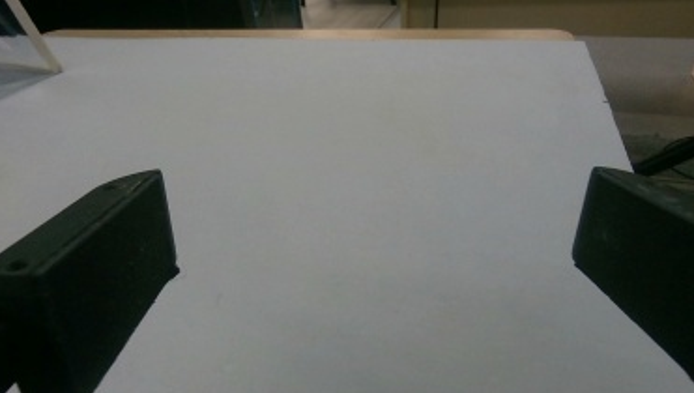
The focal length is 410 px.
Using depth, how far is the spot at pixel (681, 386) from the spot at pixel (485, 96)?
about 21.2 cm
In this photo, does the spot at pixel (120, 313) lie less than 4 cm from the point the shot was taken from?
nope
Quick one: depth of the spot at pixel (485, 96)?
about 29.3 cm
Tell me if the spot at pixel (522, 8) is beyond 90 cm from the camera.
yep
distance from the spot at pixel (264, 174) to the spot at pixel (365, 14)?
about 303.4 cm
